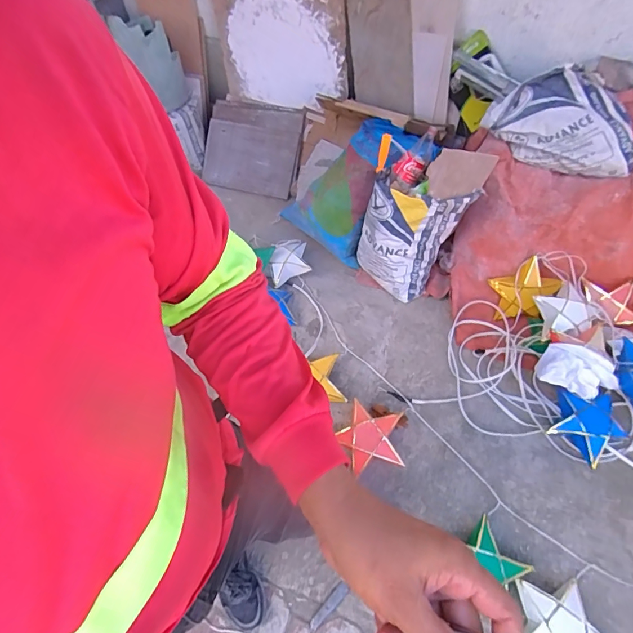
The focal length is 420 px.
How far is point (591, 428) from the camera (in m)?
1.319
